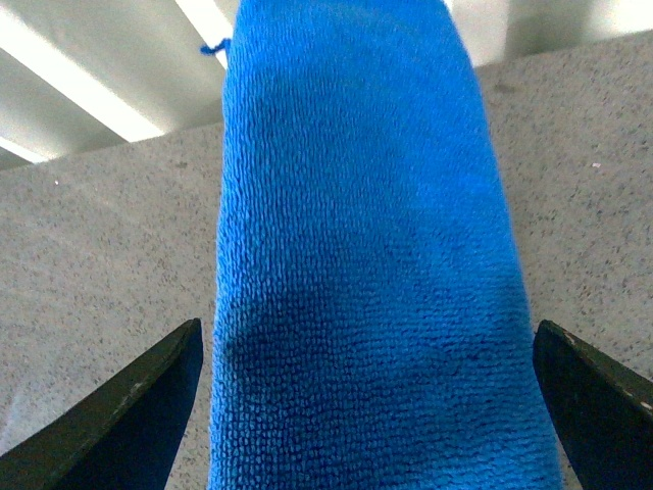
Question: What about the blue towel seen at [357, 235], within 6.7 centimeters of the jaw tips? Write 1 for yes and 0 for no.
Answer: 1

